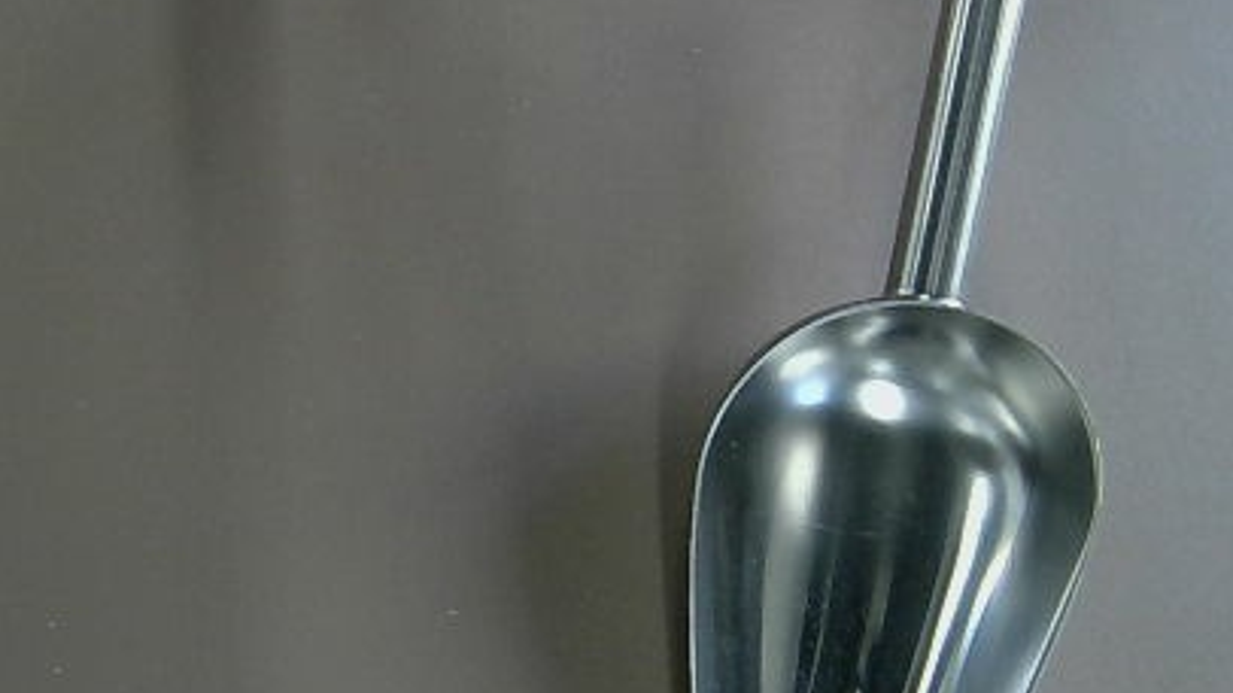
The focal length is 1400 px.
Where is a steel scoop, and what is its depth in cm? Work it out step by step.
Pixel: (888, 600)
Opposite edges: (770, 346), (1089, 425)
Size in the image = sqrt((1089 - 770)^2 + (425 - 346)^2) = 329 px
Real size: about 7.8 cm
Depth = focal length * real size / size in the image = 1400 * 7.8 / 329 = 33.2 cm
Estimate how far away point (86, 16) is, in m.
0.37
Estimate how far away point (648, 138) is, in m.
0.38
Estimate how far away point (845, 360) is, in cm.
33.6
